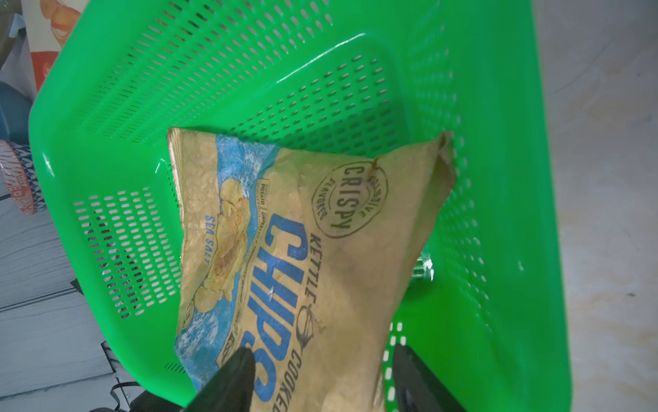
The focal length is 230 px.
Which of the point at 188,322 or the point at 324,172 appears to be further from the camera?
the point at 188,322

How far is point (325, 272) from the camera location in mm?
119

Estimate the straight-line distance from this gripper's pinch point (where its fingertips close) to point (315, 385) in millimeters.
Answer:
33

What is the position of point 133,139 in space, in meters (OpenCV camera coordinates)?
(-0.201, -0.078, 0.242)

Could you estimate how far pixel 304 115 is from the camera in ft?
0.61

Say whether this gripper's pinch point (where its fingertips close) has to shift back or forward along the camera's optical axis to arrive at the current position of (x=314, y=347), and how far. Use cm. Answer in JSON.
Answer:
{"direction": "forward", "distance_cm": 2.4}

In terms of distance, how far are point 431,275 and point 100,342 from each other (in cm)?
72.0

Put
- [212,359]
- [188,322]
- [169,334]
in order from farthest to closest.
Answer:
1. [169,334]
2. [188,322]
3. [212,359]

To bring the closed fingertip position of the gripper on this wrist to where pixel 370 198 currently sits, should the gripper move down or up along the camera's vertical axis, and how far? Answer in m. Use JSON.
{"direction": "up", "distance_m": 0.060}

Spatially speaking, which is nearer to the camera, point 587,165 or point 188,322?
point 587,165

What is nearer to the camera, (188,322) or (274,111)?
(274,111)

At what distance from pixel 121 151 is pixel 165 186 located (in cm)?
5.3

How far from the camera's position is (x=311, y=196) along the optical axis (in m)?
0.14

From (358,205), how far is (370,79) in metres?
0.10

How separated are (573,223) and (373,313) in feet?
0.44

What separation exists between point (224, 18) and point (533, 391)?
214mm

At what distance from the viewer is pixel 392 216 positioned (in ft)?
0.34

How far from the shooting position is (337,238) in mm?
117

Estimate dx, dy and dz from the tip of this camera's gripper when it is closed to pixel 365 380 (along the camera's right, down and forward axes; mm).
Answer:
(17, 13, 3)

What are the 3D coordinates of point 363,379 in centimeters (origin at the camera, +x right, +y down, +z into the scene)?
(1.7, 6.4, 9.9)

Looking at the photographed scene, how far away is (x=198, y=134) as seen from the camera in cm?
22.2

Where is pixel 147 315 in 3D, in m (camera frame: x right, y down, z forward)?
(-0.206, 0.104, 0.267)

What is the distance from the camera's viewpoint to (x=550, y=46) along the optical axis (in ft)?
0.40

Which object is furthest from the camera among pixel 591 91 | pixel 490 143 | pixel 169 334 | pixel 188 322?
pixel 169 334

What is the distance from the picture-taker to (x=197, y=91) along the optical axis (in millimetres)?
183

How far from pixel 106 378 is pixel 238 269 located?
2.017 feet

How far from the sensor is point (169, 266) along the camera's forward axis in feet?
0.94
